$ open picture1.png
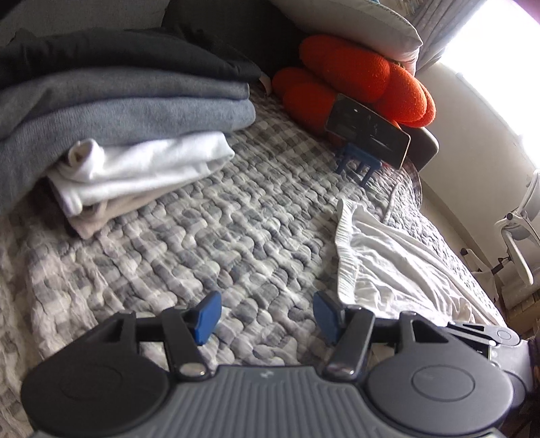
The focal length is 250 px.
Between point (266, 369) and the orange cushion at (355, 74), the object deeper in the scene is the orange cushion at (355, 74).
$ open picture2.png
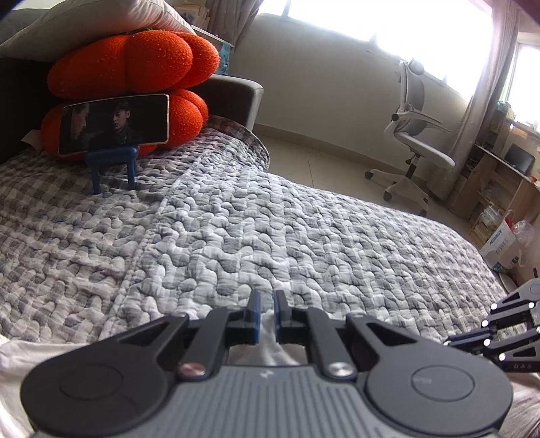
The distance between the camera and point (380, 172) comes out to 180.7 centimetres.
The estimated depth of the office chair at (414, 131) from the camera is 160.7 centimetres.
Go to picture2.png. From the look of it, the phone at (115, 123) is 27.2 centimetres from the camera.
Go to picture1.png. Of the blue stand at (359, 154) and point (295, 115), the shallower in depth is the blue stand at (359, 154).
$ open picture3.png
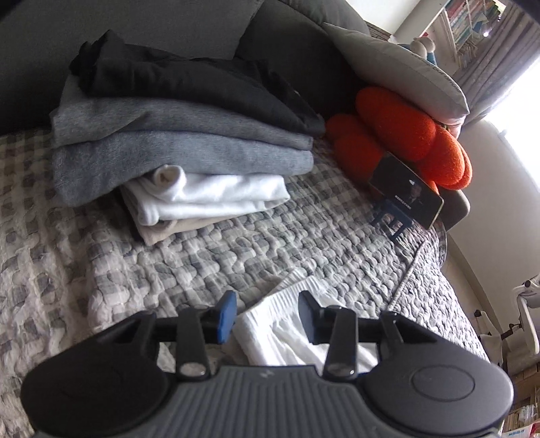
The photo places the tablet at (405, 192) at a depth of 42.2 centimetres.
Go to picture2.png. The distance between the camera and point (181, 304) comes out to 18.1 centimetres.
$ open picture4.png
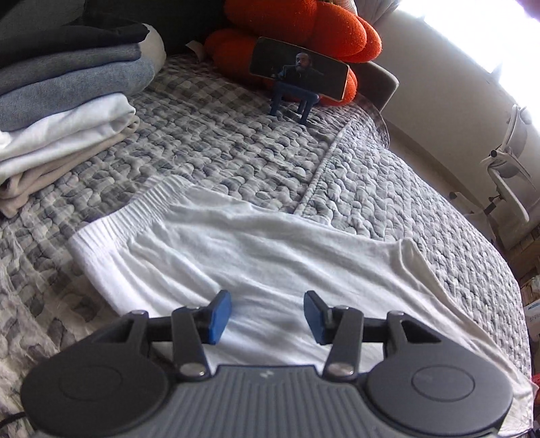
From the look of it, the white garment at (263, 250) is 19.6 centimetres from the camera.
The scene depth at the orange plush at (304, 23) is 33.4 centimetres.
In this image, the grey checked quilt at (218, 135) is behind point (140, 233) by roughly 13.5 centimetres.
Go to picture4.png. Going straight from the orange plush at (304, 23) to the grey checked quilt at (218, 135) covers 29.3 centimetres.
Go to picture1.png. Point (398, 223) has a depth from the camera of 37.5 centimetres.
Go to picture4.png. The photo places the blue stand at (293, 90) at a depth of 34.5 centimetres.
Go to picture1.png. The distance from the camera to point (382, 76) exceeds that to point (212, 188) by 9.4 centimetres.
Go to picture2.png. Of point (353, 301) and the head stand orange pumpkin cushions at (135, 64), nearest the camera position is point (353, 301).
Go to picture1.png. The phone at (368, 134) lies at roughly 38.4 centimetres from the camera.
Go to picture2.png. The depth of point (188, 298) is 18.7 centimetres.
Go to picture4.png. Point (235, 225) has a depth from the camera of 20.2 centimetres.
